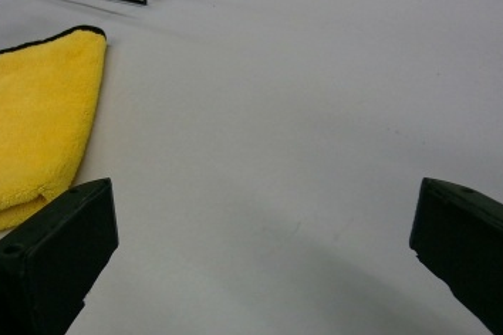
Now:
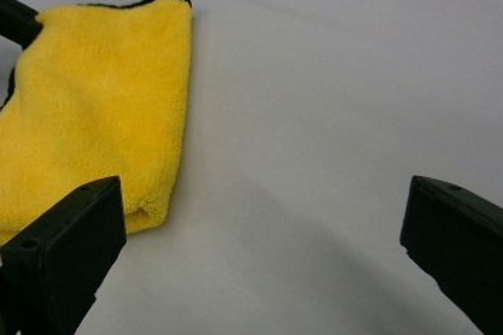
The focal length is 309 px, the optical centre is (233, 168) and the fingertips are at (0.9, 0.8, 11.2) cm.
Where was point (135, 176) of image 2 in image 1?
[37, 168]
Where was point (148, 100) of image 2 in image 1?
[62, 111]
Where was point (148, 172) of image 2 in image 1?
[50, 166]
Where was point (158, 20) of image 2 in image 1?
[76, 46]
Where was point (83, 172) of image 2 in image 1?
out of view
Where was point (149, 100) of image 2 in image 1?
[63, 110]
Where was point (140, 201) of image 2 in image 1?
[38, 187]
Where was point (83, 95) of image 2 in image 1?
[4, 112]
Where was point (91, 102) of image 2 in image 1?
[13, 117]
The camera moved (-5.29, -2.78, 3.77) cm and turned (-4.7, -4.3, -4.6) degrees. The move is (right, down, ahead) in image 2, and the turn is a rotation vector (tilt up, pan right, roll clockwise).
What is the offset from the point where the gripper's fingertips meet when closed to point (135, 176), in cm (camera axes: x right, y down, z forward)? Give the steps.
Match in image 1: (37, 168)
Lens distortion: small
With the camera's turn undone = (37, 168) rotated by (4.7, 4.3, 4.6) degrees = (69, 129)
Shift in x = 69 - 135 = -66 px
Pixels from centre = 69 - 233 = -164 px
Depth = (focal length × move right - pixels from centre × move ahead) / shift = (309 × (-5.29) - (-164) × 3.77) / (-66) = (-1634.61 - (-618.28)) / (-66) = -1016.33 / (-66) = 15.4 cm
Right of the camera = (x - centre x) × depth / focal length = (135 - 233) × 15.4 / 309 = -4.9 cm
Down from the camera = (y - centre y) × depth / focal length = (176 - 168) × 15.4 / 309 = 0.4 cm
Offset = (right, down, depth) - fingertips = (-4.9, 0.4, 15.4) - (0.9, 0.8, 11.2) = (-5.8, -0.4, 4.2) cm
Would closing now pinch that exact spot? no
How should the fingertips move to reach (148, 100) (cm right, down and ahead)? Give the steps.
Match in image 1: (62, 111)
Lens distortion: small
With the camera's turn undone = (62, 111) rotated by (4.7, 4.3, 4.6) degrees = (94, 74)
Shift in x = 94 - 148 = -54 px
Pixels from centre = 94 - 233 = -139 px
Depth = (focal length × move right - pixels from centre × move ahead) / shift = (309 × (-5.29) - (-139) × 3.77) / (-54) = (-1634.61 - (-524.03)) / (-54) = -1110.58 / (-54) = 20.6 cm
Right of the camera = (x - centre x) × depth / focal length = (148 - 233) × 20.6 / 309 = -5.7 cm
Down from the camera = (y - centre y) × depth / focal length = (100 - 168) × 20.6 / 309 = -4.5 cm
Offset = (right, down, depth) - fingertips = (-5.7, -4.5, 20.6) - (0.9, 0.8, 11.2) = (-6.6, -5.3, 9.4) cm
Would closing now pinch that exact spot? no
